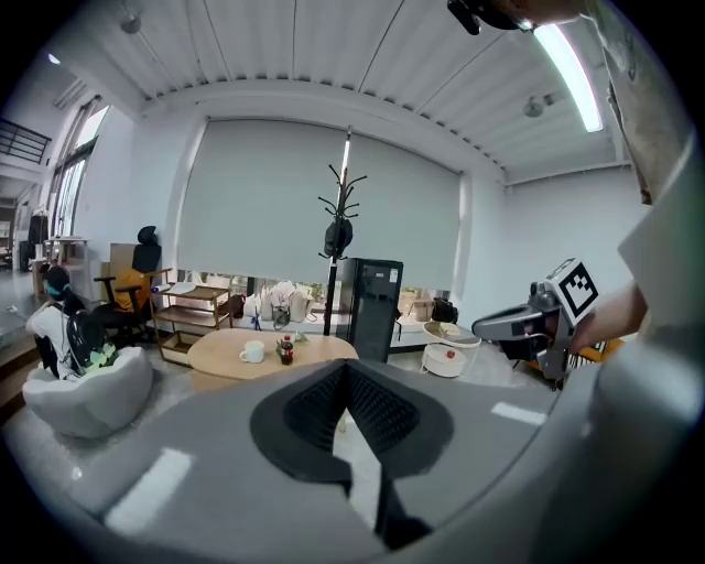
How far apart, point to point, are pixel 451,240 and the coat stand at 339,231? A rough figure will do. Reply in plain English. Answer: The segment joining pixel 451,240 and the coat stand at 339,231 has a length of 6 ft.
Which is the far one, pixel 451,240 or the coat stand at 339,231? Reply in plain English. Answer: Between pixel 451,240 and the coat stand at 339,231, the one lying at greater depth is pixel 451,240.
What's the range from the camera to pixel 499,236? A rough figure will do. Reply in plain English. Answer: Seen from the camera, pixel 499,236 lies at a depth of 7 ft.
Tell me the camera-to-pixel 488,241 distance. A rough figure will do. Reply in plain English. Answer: From the viewpoint of this photo, pixel 488,241 is 7 ft away.
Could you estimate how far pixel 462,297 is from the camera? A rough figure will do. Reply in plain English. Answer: The camera sees pixel 462,297 at a depth of 7 ft.
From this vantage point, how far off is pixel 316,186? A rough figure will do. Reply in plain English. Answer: Looking through the camera, pixel 316,186 is about 5 ft away.
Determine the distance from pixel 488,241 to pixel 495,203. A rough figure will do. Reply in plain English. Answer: From pixel 488,241 to pixel 495,203 it is 2 ft.
